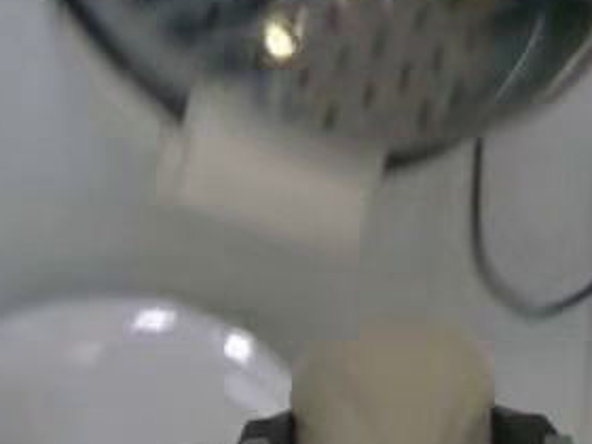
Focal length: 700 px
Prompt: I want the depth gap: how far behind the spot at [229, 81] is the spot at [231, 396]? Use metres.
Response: 0.116

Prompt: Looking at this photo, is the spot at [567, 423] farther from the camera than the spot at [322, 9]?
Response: Yes.

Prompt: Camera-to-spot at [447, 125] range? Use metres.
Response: 0.354

